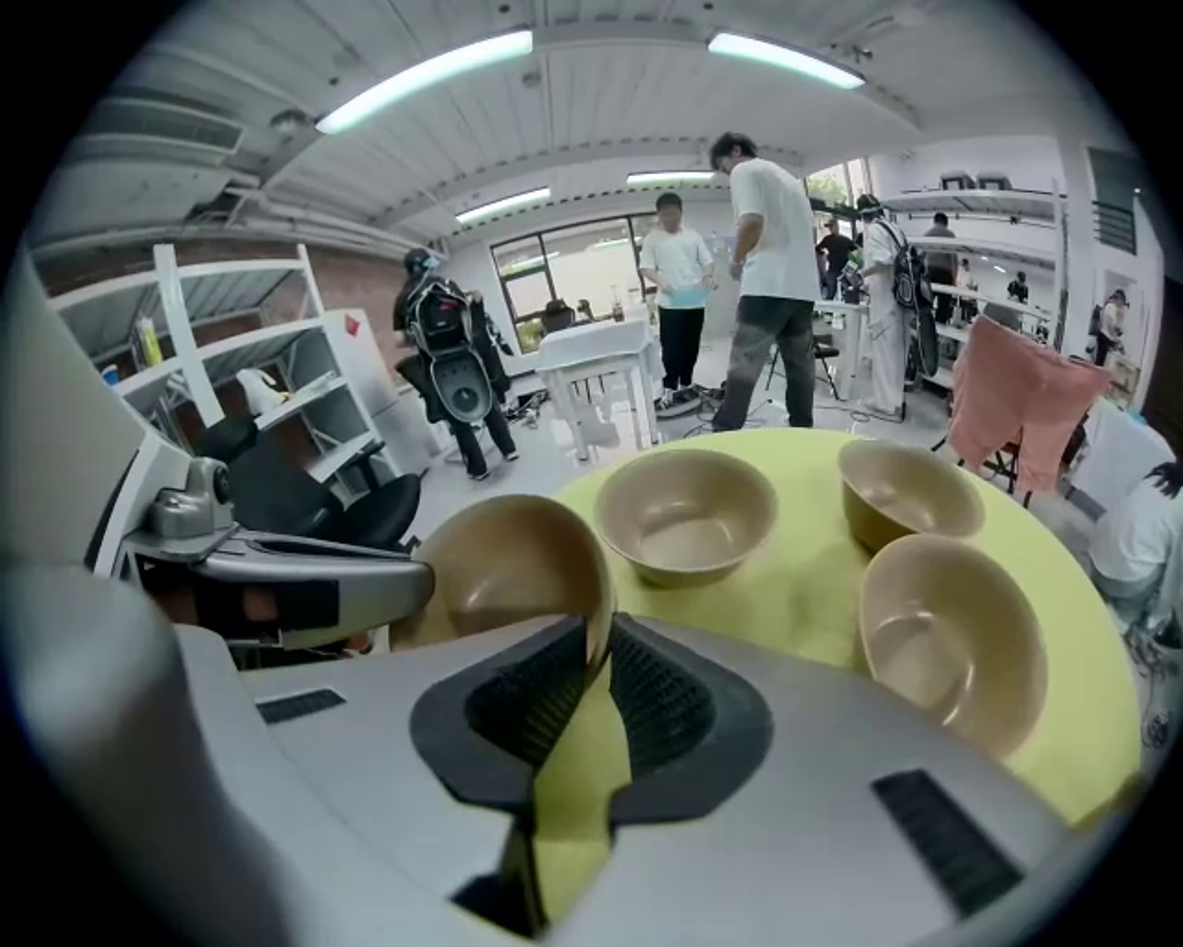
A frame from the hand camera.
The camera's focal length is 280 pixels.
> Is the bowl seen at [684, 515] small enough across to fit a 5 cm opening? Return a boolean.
false
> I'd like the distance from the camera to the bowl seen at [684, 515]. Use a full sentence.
The estimated depth of the bowl seen at [684, 515] from the camera is 21.1 cm.
